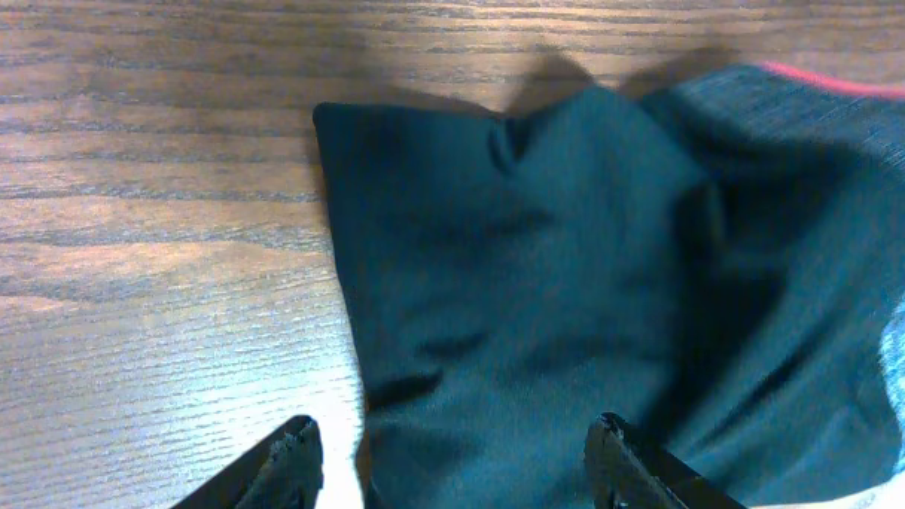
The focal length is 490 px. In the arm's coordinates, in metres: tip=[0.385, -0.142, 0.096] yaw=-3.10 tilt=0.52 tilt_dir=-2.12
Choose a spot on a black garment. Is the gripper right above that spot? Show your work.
Black garment: pixel (609, 258)
Going straight down, the gripper lands at: (376, 345)
Offset right in the image ≈ 0.105 m
Offset up in the image ≈ 0.035 m
Image right, in the arm's axes = (cos(yaw), sin(yaw)) = (cos(-3.10), sin(-3.10)) = (-0.999, -0.042)
Image up, in the arm's axes = (-sin(yaw), cos(yaw)) = (0.042, -0.999)
Move = offset right × image right + offset up × image up = 0.105 × (-0.999, -0.042) + 0.035 × (0.042, -0.999) = (-0.103, -0.039) m
Target = tip + move = (0.385, -0.142) + (-0.103, -0.039) = (0.282, -0.181) m
Distance to move = √((-0.103)² + (-0.039)²) = 0.110 m
Lined up (within 0.02 m)? 0.110 ≥ 0.02, so no
